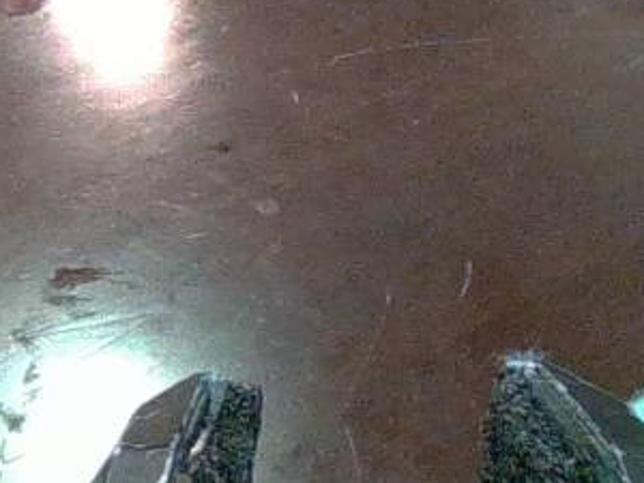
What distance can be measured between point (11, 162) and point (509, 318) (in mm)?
147

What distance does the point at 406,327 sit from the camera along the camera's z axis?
0.221 metres

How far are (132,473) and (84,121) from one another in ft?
0.650

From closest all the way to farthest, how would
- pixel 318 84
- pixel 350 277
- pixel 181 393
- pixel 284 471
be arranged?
pixel 181 393 < pixel 284 471 < pixel 350 277 < pixel 318 84

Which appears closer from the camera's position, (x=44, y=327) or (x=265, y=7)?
(x=44, y=327)

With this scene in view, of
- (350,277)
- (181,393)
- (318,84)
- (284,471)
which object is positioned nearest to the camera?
(181,393)

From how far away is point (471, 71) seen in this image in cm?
28.2

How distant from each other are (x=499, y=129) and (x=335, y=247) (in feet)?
0.221

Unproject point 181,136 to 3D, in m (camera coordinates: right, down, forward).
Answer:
(-0.042, -0.031, 0.260)

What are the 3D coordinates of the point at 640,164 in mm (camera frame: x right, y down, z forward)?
(92, -22, 259)

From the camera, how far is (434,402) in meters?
0.208

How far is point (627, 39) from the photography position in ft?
0.965

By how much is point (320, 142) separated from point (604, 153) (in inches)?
3.26

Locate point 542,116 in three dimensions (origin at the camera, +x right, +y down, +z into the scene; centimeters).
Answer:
(6.6, -3.7, 27.0)

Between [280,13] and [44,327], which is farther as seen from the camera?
[280,13]

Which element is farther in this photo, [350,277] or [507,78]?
[507,78]

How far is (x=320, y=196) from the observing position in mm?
247

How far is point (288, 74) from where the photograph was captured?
27.9cm

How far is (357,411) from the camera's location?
0.672 feet

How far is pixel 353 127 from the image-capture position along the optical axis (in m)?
0.265

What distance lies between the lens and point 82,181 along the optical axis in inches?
9.74

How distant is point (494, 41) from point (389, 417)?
0.143 meters

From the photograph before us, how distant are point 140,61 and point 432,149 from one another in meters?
0.098
